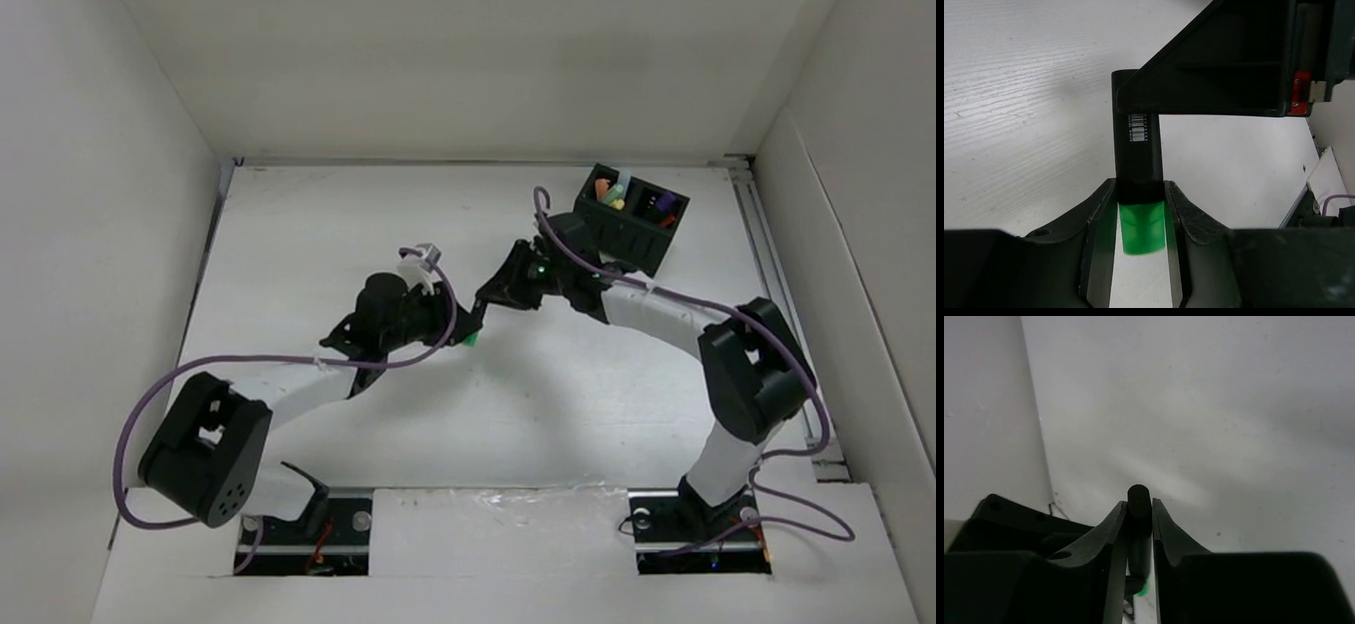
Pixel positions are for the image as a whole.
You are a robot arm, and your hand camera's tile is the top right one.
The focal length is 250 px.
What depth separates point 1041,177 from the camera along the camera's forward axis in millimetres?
212

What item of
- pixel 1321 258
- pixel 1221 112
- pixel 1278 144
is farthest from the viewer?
pixel 1278 144

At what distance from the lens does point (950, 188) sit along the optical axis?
0.174 meters

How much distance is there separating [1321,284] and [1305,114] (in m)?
0.107

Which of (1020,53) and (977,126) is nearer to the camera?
(977,126)

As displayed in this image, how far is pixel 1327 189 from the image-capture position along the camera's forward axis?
1.942 feet

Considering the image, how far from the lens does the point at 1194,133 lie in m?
0.339

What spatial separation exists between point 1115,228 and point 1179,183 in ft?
0.773

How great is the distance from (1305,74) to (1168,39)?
0.837 feet

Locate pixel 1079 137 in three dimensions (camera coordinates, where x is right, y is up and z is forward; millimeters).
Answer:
(-68, 20, 238)

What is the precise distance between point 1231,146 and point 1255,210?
0.114 metres

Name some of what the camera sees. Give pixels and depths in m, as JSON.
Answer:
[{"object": "green-tipped black marker", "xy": [1136, 150], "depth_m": 0.137}]

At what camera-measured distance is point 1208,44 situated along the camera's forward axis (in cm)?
12.0

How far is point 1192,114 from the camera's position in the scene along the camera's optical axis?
12.4 centimetres

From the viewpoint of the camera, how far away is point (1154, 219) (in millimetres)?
86

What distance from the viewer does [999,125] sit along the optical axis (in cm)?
19.8

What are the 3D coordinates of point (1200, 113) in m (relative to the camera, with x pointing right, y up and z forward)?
(0.024, 0.022, 0.124)

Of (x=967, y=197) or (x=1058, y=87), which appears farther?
(x=1058, y=87)
